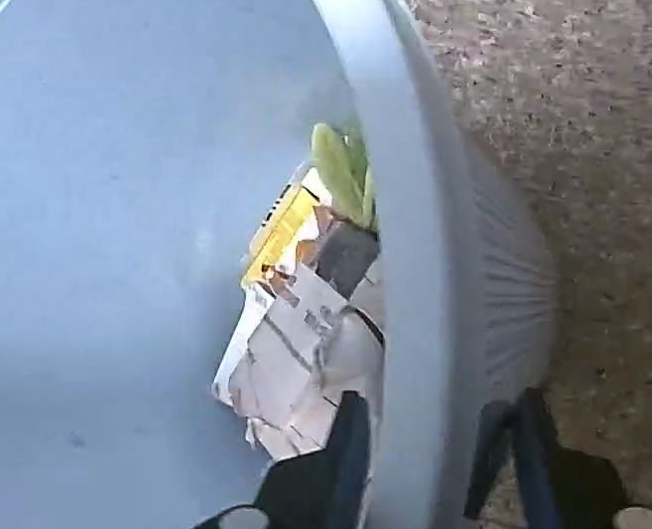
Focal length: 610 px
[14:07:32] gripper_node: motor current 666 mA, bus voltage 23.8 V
Prompt: Say the depth of the bin at 88,238. [inches] A rough figure will do. Use a full sentence.
Response: Looking through the camera, the bin at 88,238 is about 11 inches away.

Prompt: distance between point 543,84 and the bin at 88,238? [inches] A rough figure will do. Use a full sentence.
Response: Measured in 3D, the distance from point 543,84 to the bin at 88,238 is 10 inches.

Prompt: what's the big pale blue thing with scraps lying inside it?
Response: it's a bin.

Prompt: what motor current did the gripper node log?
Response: the gripper node logged a motor current of 666 mA.

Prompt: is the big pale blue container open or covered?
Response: open

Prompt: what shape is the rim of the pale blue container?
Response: curved, rounded

